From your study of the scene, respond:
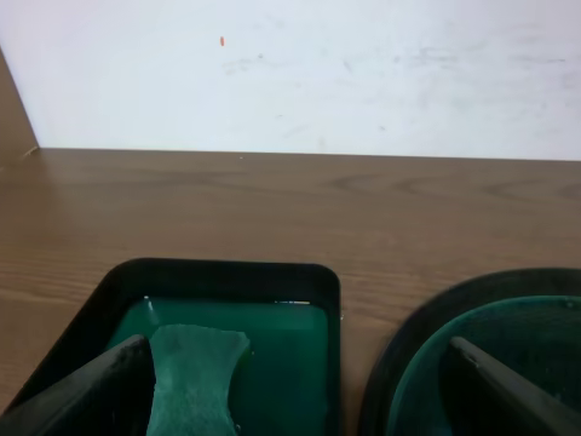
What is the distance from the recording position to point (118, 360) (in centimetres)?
8.1

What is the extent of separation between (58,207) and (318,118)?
1.218 feet

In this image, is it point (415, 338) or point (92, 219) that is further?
point (92, 219)

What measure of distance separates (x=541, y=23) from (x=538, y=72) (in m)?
0.059

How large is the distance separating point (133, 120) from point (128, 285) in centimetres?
38.0

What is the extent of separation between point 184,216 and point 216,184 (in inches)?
3.35

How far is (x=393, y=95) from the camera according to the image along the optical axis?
0.547 metres

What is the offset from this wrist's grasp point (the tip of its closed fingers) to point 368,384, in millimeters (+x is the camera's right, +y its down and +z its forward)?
(53, 80, 172)

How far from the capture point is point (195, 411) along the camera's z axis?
0.229m

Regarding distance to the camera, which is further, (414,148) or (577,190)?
(414,148)

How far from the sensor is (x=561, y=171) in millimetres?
534

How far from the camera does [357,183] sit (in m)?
0.527

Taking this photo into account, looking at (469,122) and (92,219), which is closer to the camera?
(92,219)

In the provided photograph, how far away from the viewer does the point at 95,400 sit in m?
0.071

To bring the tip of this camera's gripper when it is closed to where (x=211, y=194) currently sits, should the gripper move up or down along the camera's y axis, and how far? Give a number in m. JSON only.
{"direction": "up", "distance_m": 0.065}

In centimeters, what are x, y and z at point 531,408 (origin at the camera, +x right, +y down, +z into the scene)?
(3.8, 3.0, 6.1)

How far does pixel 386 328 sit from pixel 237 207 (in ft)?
0.801

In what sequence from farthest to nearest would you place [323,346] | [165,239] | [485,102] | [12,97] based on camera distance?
1. [12,97]
2. [485,102]
3. [165,239]
4. [323,346]

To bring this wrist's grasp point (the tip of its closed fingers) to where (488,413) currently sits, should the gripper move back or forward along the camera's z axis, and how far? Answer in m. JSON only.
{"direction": "back", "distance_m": 0.021}

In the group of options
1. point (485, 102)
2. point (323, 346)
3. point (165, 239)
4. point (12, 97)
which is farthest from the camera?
point (12, 97)

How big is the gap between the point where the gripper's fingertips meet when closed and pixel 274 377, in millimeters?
196

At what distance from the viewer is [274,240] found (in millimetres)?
421

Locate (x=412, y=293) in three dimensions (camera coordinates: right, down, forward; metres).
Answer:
(0.107, 0.067, 0.343)

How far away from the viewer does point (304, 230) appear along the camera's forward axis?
43.5 centimetres

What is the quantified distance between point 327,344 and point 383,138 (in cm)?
37.4

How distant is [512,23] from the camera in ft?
1.574

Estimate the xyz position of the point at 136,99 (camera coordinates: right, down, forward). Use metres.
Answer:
(-0.239, -0.182, 0.610)
